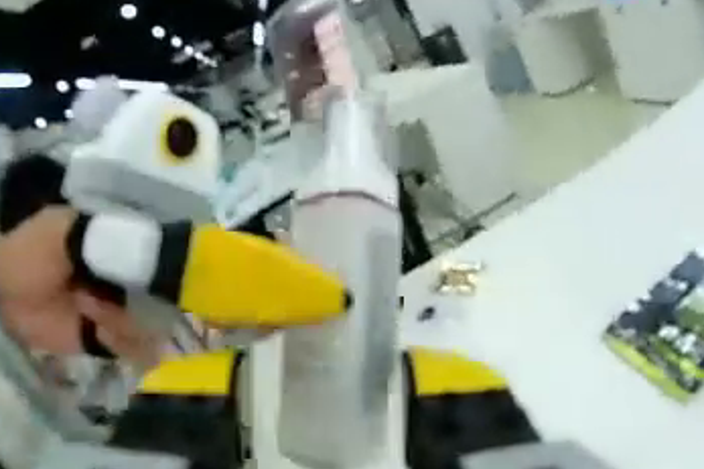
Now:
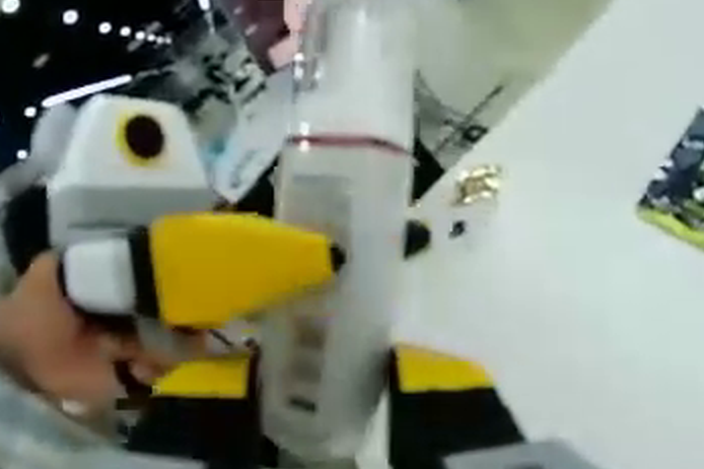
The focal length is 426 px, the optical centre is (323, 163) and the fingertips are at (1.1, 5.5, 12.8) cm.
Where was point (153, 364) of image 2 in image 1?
[119, 332]
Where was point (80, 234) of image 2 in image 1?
[102, 204]
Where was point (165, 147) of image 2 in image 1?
[195, 155]
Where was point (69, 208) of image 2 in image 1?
[96, 178]
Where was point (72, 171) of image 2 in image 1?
[107, 147]
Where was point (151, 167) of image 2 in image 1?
[180, 168]
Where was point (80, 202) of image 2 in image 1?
[110, 176]
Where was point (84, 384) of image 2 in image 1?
[47, 329]
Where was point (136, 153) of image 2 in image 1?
[171, 150]
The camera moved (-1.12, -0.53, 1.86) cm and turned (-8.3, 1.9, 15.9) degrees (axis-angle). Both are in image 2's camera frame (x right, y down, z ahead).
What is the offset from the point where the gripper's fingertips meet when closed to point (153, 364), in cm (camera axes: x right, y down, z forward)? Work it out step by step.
Match in image 1: (119, 332)
Lens distortion: too large to triangulate
Depth ≈ 15.7 cm
Right of the camera ≈ -7.3 cm
Down from the camera ≈ 8.6 cm
Offset = (right, down, depth) − fingertips = (-7.3, 8.6, 15.7) − (1.1, 5.5, 12.8) = (-8.4, 3.1, 2.9) cm
Between the fingers? no
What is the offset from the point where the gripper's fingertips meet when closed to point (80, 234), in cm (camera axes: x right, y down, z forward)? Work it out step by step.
Match in image 1: (102, 204)
Lens distortion: too large to triangulate
Depth ≈ 15.9 cm
Right of the camera ≈ -10.4 cm
Down from the camera ≈ 3.0 cm
Offset = (right, down, depth) − fingertips = (-10.4, 3.0, 15.9) − (1.1, 5.5, 12.8) = (-11.5, -2.5, 3.1) cm
Between the fingers? no
